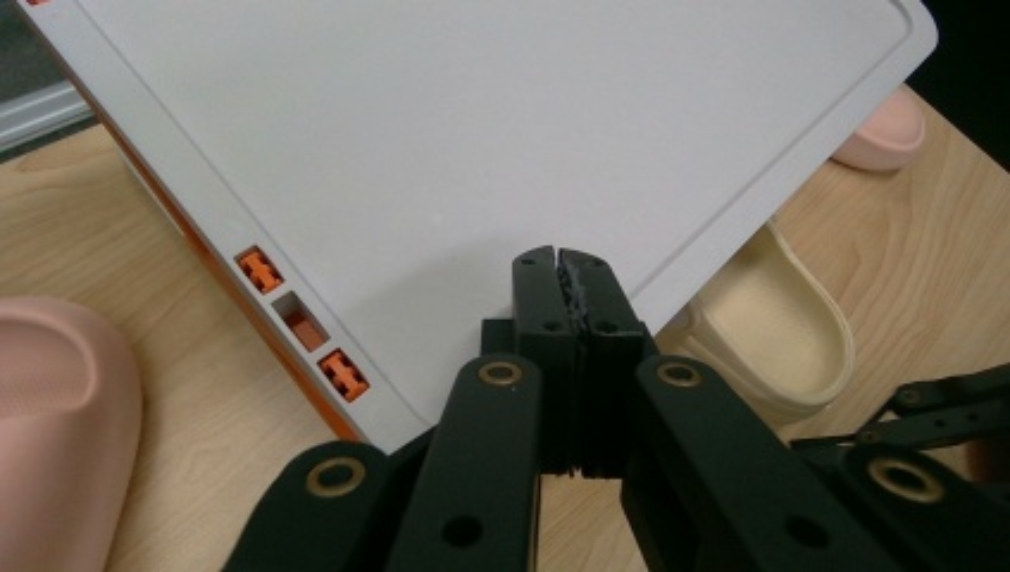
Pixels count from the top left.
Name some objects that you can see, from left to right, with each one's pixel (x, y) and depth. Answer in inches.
- pink slipper: [70, 387]; 8.0 in
- white plastic board: [370, 175]; 4.6 in

